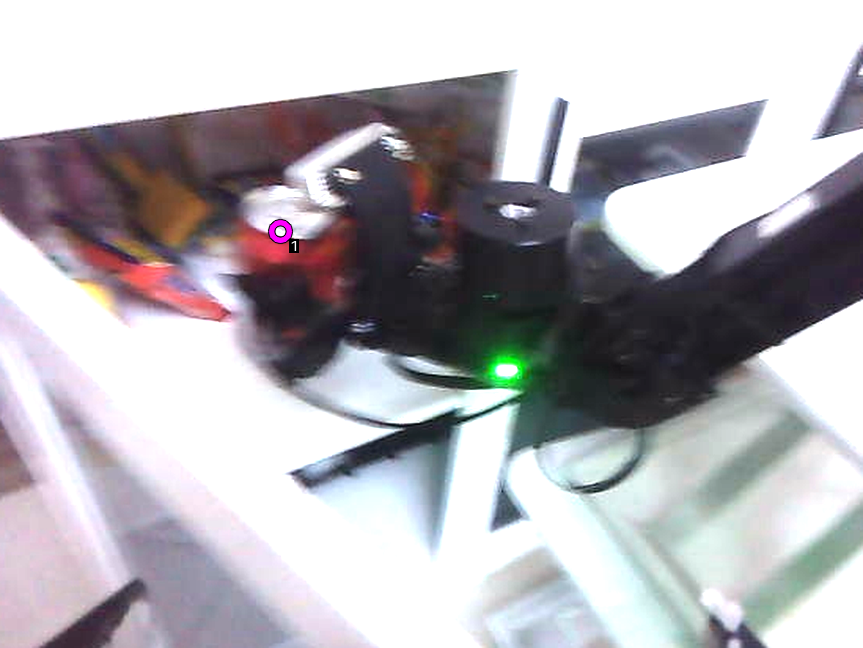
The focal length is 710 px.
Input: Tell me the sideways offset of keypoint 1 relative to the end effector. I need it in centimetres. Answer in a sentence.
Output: That's 11.8 cm left.
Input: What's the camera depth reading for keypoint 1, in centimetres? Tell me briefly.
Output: About 41.1 cm.
